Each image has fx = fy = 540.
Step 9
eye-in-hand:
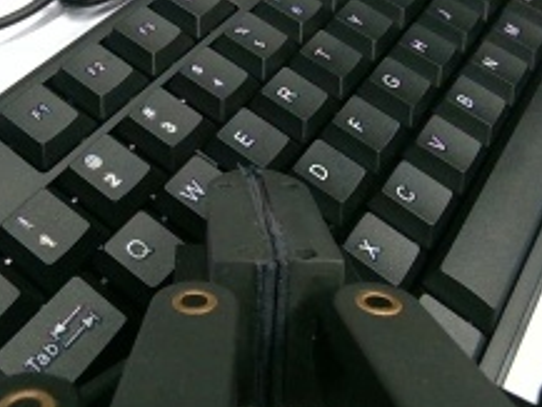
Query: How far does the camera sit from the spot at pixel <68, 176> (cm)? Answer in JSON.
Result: {"estimate_cm": 11.5}
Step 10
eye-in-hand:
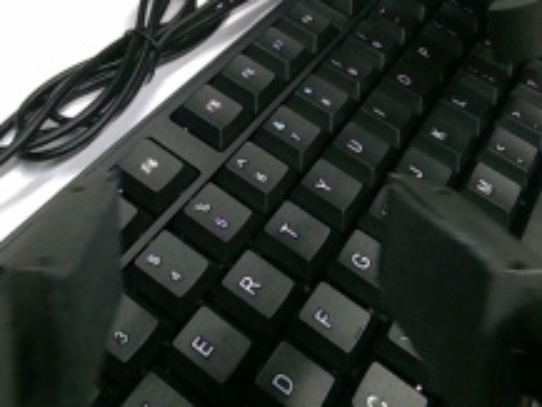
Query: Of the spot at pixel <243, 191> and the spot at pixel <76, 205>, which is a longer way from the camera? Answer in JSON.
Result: {"estimate": "spot at pixel <243, 191>"}
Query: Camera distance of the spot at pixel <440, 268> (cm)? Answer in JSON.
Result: {"estimate_cm": 8.1}
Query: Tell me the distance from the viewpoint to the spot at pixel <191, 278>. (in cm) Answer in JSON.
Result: {"estimate_cm": 12.8}
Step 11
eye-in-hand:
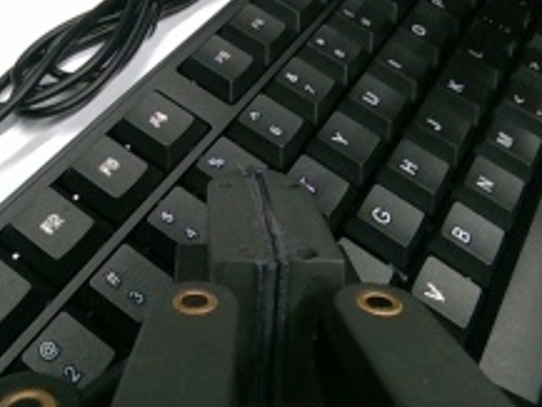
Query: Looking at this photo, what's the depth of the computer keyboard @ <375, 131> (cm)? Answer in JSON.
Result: {"estimate_cm": 15.2}
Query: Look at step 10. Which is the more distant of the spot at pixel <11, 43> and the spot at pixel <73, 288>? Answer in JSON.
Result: {"estimate": "spot at pixel <11, 43>"}
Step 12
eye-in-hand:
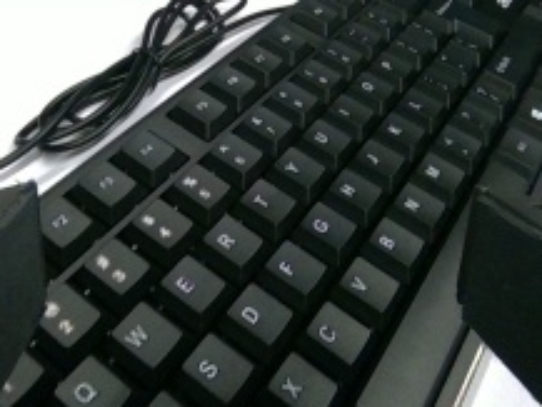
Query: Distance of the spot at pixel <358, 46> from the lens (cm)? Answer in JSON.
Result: {"estimate_cm": 23.4}
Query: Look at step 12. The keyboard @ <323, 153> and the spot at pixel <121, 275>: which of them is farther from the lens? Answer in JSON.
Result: {"estimate": "keyboard @ <323, 153>"}
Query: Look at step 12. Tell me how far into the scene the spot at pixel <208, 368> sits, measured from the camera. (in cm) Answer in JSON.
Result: {"estimate_cm": 13.5}
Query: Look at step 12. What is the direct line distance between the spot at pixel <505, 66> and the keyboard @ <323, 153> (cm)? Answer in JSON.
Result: {"estimate_cm": 10.9}
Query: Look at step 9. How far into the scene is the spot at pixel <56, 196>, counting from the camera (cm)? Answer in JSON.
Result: {"estimate_cm": 11.1}
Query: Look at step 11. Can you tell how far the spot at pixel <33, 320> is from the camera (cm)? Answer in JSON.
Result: {"estimate_cm": 10.6}
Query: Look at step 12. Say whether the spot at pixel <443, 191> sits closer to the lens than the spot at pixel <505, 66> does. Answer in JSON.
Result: {"estimate": true}
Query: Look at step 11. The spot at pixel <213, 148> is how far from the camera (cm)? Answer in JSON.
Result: {"estimate_cm": 13.4}
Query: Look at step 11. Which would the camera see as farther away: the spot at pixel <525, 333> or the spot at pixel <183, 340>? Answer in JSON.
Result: {"estimate": "spot at pixel <525, 333>"}
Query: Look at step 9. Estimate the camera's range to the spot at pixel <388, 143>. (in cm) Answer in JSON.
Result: {"estimate_cm": 13.8}
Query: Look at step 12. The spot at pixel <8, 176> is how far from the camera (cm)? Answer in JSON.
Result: {"estimate_cm": 18.3}
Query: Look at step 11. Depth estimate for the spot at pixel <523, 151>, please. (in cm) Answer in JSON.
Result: {"estimate_cm": 16.2}
